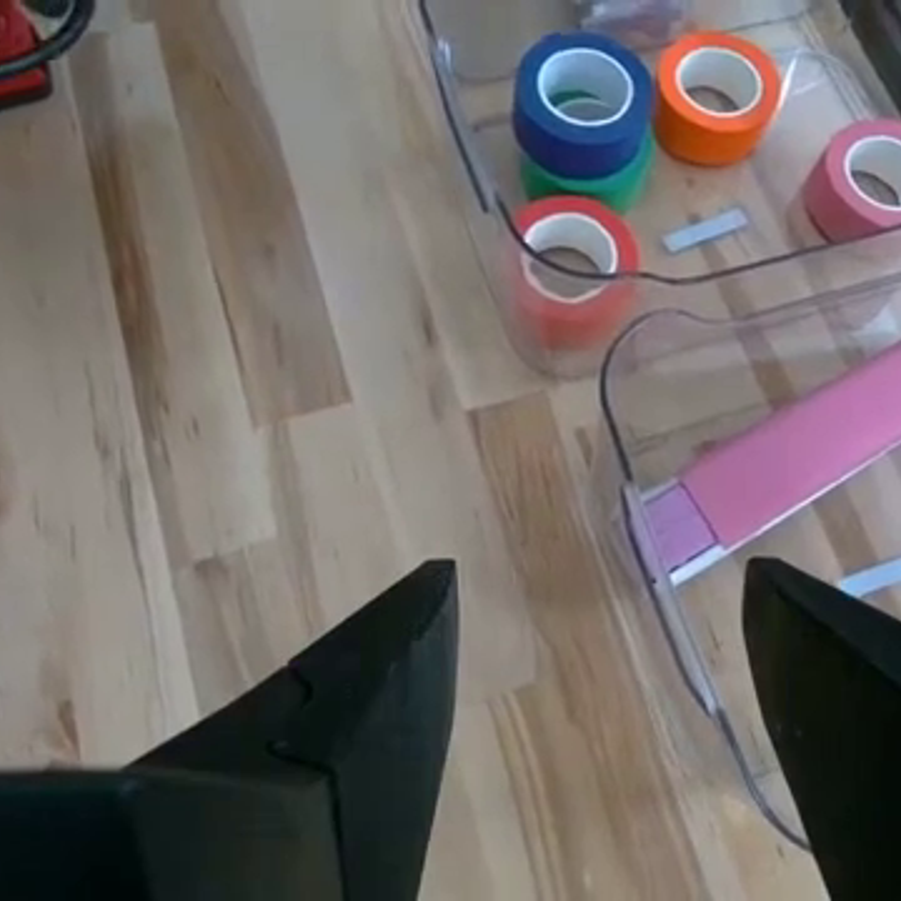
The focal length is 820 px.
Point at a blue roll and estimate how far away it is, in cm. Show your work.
Position in the image: (579, 63)
Opposite edges: (514, 106), (651, 106)
Span in pixels = 651 - 514 = 137 px
Actual span ≈ 6.0 cm
Distance from the camera = focal length · actual span / span in pixels = 820 · 6.0 / 137 = 35.9 cm
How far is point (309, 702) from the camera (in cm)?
6.8
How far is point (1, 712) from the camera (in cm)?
30.3
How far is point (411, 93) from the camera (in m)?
0.410
